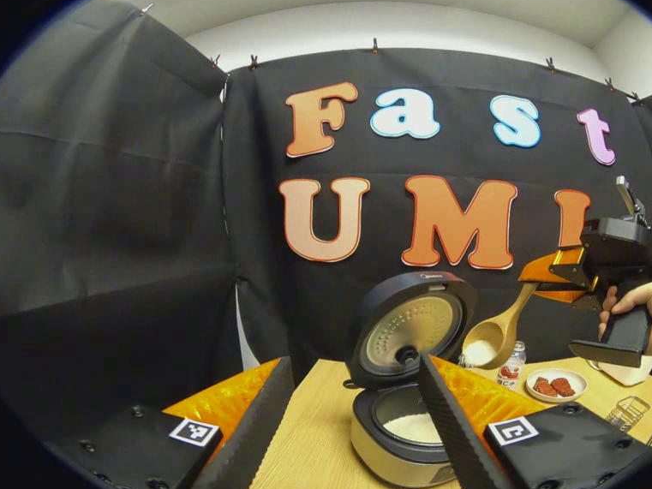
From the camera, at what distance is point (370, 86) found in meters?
0.81

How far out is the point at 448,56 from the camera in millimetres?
729

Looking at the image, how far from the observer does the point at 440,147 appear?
2.509 feet

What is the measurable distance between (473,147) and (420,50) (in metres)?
0.51

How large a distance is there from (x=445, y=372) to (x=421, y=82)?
3.321 feet

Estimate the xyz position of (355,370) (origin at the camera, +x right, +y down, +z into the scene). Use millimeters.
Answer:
(42, 227, 391)

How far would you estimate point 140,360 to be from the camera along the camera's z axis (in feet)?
1.79

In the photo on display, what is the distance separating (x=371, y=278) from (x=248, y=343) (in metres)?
0.59

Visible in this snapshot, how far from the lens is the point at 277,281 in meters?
1.02

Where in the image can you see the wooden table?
[316, 480]

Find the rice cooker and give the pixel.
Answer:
[402,438]

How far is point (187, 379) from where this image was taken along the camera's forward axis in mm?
690

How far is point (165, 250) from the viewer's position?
2.294ft

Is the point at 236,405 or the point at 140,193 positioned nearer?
the point at 236,405

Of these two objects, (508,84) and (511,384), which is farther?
(508,84)

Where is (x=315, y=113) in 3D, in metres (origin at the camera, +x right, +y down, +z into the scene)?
(-0.046, -0.526, 0.871)

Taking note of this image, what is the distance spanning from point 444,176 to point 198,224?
80.9cm

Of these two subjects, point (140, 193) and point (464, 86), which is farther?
point (464, 86)

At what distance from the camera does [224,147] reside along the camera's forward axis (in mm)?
969
